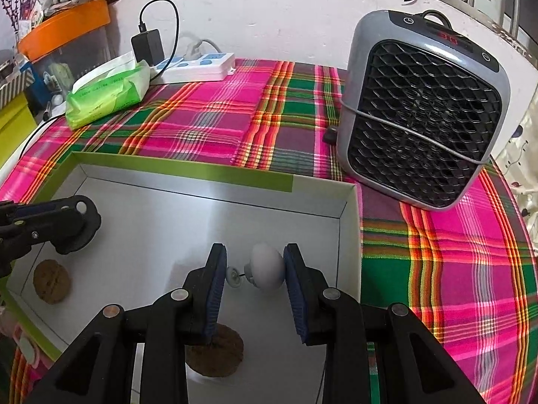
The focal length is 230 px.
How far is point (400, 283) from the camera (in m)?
0.117
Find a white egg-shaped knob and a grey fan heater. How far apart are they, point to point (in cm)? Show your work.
White egg-shaped knob: at (267, 267), depth ~ 10.9 cm
Grey fan heater: at (423, 110), depth ~ 10.1 cm
Difference in the image plane ~ 12.5 cm
Depth difference = 10.9 - 10.1 = 0.8 cm
Distance = sqrt(difference in the image plane**2 + depth difference**2) = sqrt(12.5**2 + 0.8**2) = 12.5 cm
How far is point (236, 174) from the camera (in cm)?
14.1
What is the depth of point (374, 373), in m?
0.084
